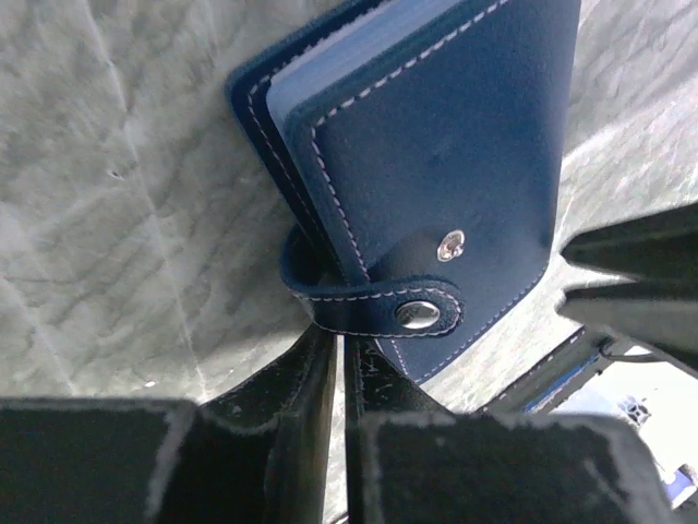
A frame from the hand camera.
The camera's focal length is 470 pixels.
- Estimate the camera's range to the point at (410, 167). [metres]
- 0.087 metres
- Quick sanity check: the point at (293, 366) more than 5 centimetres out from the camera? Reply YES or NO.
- YES
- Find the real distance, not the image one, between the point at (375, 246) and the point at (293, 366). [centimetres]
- 3.0 centimetres
